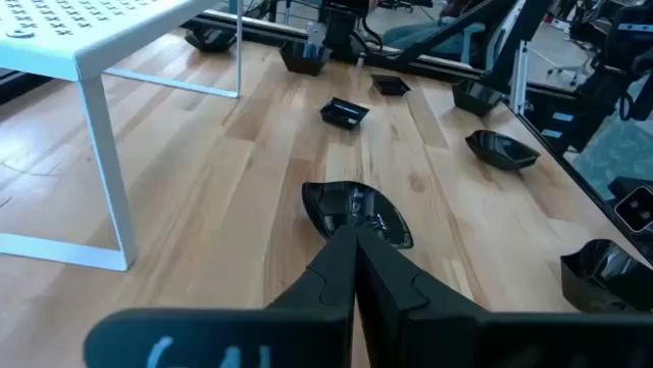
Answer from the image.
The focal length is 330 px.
Which has more distance from the camera: the glossy black wavy-edged mini plate near (606, 277) or the small square black plate near (341, 112)? Answer in a sentence. -> The small square black plate, it's more distant.
